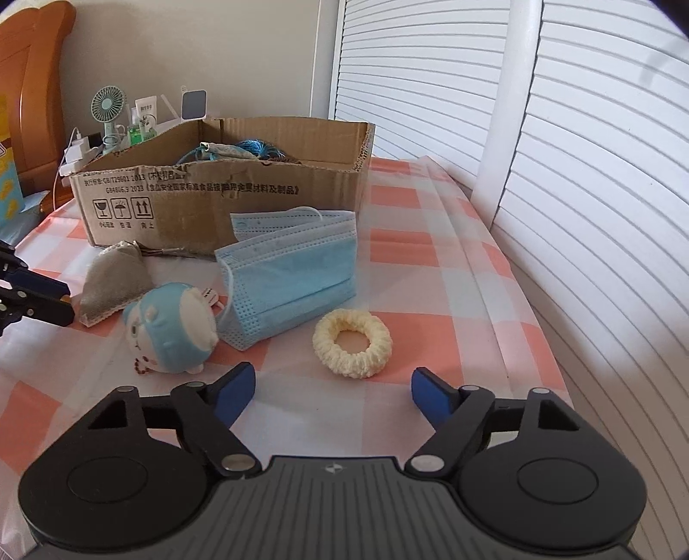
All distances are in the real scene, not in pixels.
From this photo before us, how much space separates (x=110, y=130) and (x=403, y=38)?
745mm

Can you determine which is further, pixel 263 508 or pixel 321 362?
pixel 321 362

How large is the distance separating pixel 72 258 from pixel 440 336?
12.88 inches

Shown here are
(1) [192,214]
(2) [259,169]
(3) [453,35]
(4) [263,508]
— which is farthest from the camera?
(3) [453,35]

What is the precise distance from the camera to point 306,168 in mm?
183

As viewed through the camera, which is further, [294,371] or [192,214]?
[192,214]

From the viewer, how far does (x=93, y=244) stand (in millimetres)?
242

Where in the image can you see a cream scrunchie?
[352, 343]

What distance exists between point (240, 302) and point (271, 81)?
97.2 centimetres

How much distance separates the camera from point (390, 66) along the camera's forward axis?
0.559 meters

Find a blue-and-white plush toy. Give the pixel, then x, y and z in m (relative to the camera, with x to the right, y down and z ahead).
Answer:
[172, 330], at (-0.073, 0.016, 0.134)

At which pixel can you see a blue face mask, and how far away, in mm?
(293,276), 182 mm

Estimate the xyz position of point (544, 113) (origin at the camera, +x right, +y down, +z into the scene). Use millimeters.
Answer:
(227, -195, 244)

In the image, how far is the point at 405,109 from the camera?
0.554m

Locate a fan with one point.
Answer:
(108, 108)

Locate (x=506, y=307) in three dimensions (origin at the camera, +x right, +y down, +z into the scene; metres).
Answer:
(0.129, 0.009, 0.212)

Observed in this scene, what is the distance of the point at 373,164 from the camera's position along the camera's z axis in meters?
0.432

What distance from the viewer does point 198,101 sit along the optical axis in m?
0.631

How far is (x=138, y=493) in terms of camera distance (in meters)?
0.043

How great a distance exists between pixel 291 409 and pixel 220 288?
108 millimetres

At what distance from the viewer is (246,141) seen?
40.0cm
